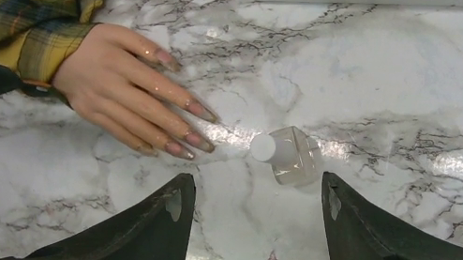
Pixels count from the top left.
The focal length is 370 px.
If a sheet slid horizontally across the camera's lens and covered the marble at [434, 108] before the unheld white-capped polish bottle at [286, 148], which side did it come in from, right or left?
Right
In a y-up frame laid over the photo, is the y component of the offset vector from the marble at [434, 108] toward the unheld white-capped polish bottle at [286, 148] negative or positive?
Negative
If someone pokes the left side of the unheld white-capped polish bottle at [286, 148] from the camera's perspective, does it slide closer or farther with respect to the marble at [434, 108]?
Closer
